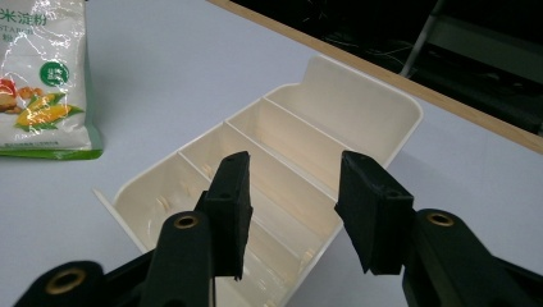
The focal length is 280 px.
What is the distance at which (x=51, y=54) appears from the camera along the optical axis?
0.255 m

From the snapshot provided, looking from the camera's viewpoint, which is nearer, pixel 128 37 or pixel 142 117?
pixel 142 117

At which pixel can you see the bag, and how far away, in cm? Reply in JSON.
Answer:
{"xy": [45, 82], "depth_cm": 25.7}

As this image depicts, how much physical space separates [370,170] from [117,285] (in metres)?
0.072

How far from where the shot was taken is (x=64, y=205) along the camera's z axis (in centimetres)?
24.5

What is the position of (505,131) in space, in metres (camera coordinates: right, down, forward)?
(0.340, -0.032, 0.401)

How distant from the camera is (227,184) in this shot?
79 mm

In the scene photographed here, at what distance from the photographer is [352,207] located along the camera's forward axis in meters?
0.088

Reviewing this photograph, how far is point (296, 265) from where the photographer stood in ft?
0.600

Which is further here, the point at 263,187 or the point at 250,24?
the point at 250,24

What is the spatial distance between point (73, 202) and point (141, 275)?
0.771 ft

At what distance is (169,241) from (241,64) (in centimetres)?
39.4

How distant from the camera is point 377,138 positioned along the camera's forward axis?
0.922 feet

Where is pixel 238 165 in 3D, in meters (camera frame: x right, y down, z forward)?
(-0.010, 0.004, 0.091)

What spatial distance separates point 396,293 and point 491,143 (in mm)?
260

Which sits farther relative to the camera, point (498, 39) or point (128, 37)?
point (498, 39)

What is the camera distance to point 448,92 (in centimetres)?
160.2

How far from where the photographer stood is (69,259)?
0.709 feet
